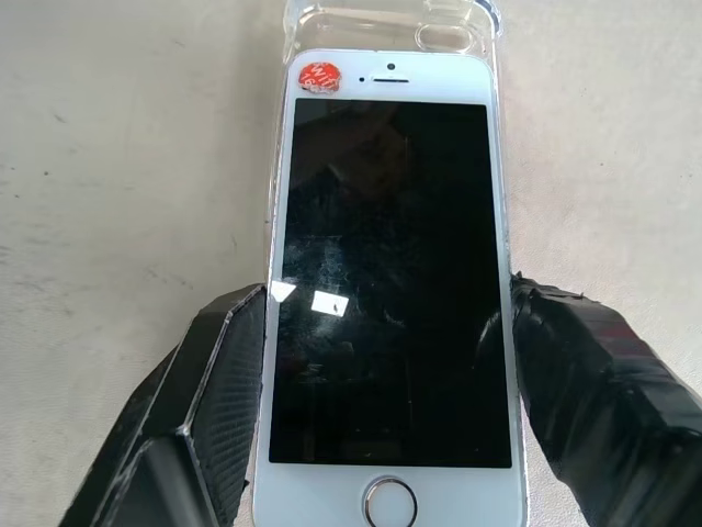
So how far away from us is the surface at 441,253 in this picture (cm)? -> 10.0 cm
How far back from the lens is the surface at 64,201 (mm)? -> 111 mm
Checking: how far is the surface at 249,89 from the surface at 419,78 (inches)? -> 1.9 in
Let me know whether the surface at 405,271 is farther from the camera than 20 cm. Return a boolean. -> false
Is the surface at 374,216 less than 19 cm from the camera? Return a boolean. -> true
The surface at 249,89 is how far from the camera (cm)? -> 12.2 cm
